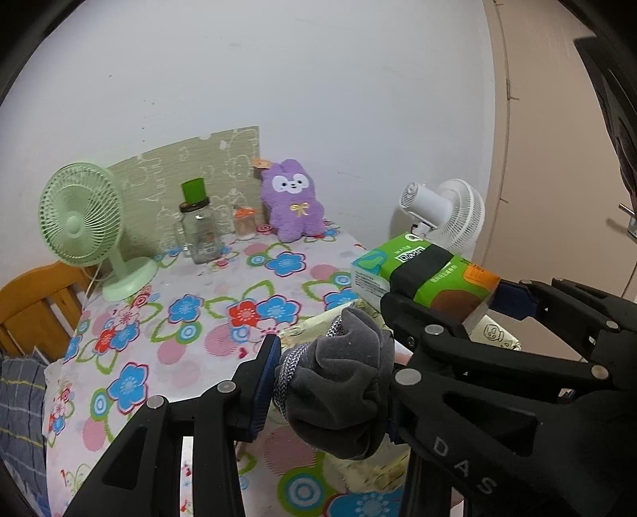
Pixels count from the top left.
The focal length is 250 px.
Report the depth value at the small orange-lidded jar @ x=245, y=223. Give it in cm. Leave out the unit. 56.8
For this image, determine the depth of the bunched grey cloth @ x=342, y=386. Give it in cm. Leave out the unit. 7.1
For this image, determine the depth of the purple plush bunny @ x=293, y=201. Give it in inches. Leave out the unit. 21.7
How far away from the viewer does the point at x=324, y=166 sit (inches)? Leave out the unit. 25.9
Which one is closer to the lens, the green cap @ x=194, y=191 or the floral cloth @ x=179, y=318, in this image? floral cloth
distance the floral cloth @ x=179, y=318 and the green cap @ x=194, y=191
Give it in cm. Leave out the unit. 25.9
